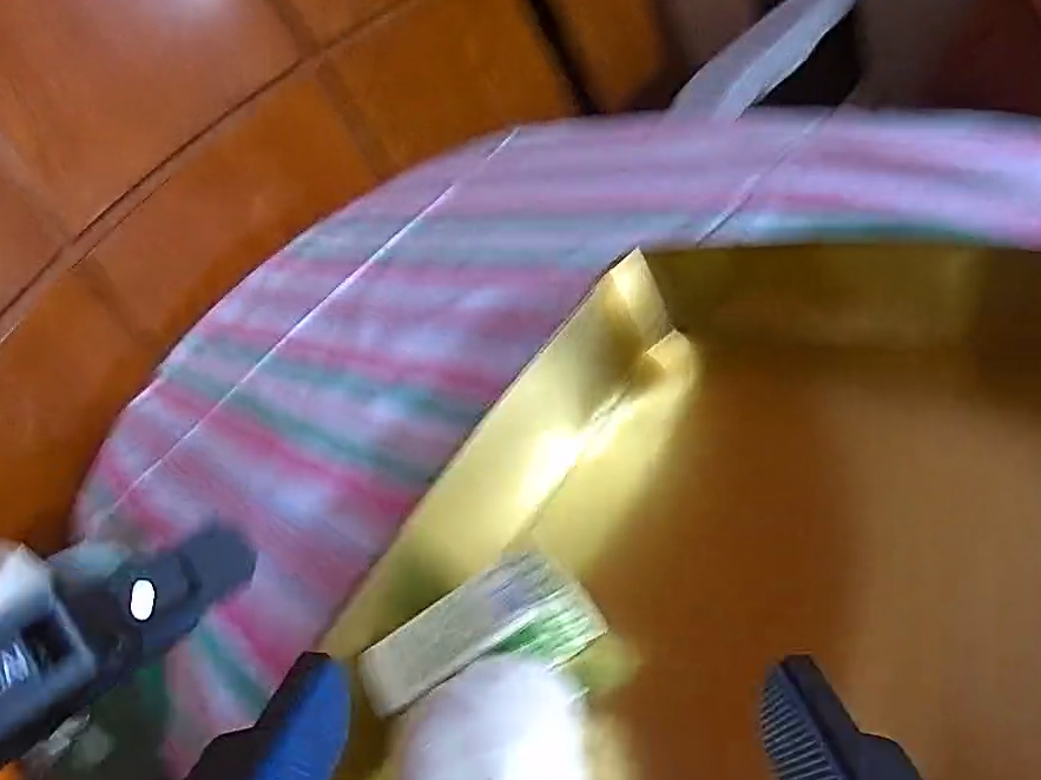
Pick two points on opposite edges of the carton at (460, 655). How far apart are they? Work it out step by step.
True size ≈ 7.8 cm
Edge pixels: (374, 709), (577, 583)
Apparent size = √((577 - 374)² + (709 - 583)²) = 239 px
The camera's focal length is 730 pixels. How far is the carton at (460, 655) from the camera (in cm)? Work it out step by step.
Distance from the camera = focal length · true size / apparent size = 730 · 7.8 / 239 = 23.8 cm
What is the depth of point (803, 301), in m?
0.297
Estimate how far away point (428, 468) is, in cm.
35.5
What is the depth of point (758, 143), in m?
0.446
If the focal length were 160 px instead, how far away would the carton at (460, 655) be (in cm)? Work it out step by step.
Distance from the camera = focal length · true size / apparent size = 160 · 7.8 / 239 = 5.2 cm
